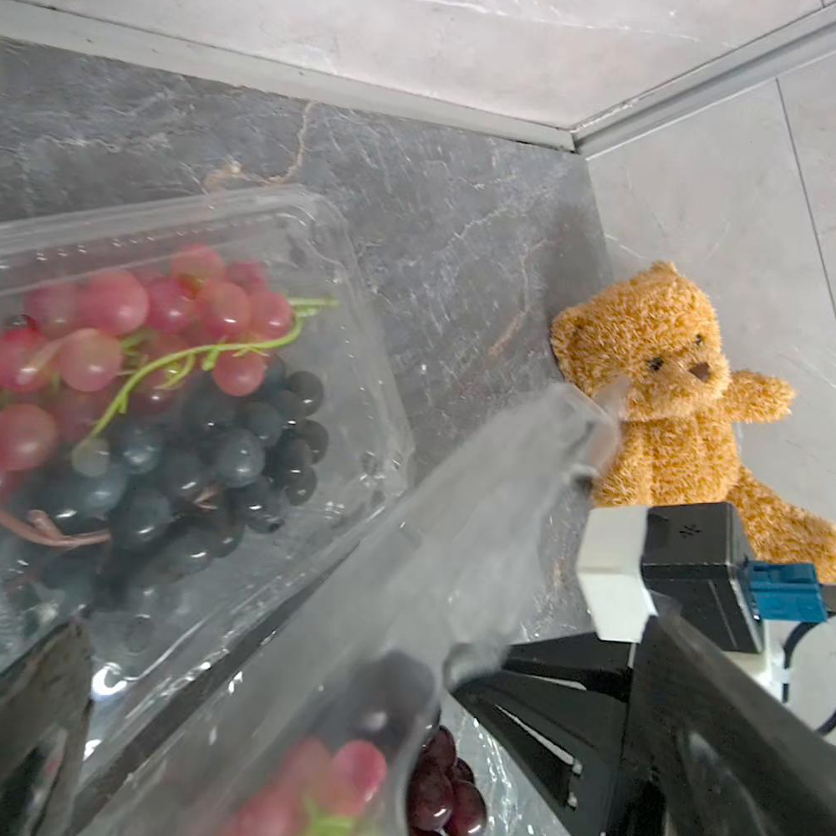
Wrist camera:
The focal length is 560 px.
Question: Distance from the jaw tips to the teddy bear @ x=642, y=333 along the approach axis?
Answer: about 33.9 cm

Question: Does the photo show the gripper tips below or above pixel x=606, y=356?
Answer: below

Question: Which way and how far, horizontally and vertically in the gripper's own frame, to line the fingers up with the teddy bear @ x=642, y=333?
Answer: right: 21.8 cm, down: 10.9 cm

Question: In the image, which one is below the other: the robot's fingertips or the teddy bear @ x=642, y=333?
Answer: the robot's fingertips

